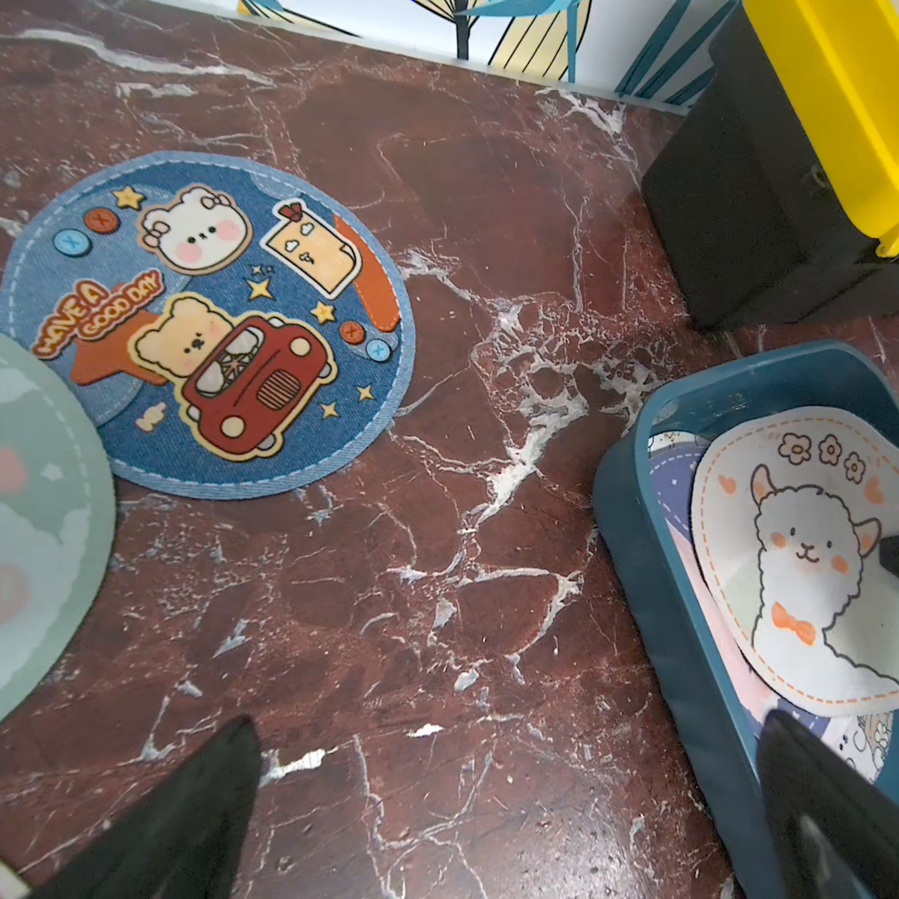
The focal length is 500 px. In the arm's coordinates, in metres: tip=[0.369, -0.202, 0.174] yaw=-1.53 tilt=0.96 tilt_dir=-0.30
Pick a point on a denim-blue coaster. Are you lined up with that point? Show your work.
Denim-blue coaster: pixel (202, 291)
Where the gripper would land if lowered vertically: (358, 703)
Gap right in the image ~ -0.097 m
Gap up in the image ~ 0.176 m
Image right, in the arm's axes = (cos(yaw), sin(yaw)) = (cos(-1.53), sin(-1.53)) = (0.041, -0.999)
Image up, in the arm's axes = (-sin(yaw), cos(yaw)) = (0.999, 0.041)
Move = gap right * image right + gap up * image up = -0.097 * (0.041, -0.999) + 0.176 * (0.999, 0.041) = (0.172, 0.104) m
Goal = tip + move = (0.369, -0.202) + (0.172, 0.104) = (0.541, -0.098) m
Distance to move = sqrt(0.172**2 + 0.104**2) = 0.201 m
Lined up (within 0.02 m)? 0.201 >= 0.02, so no
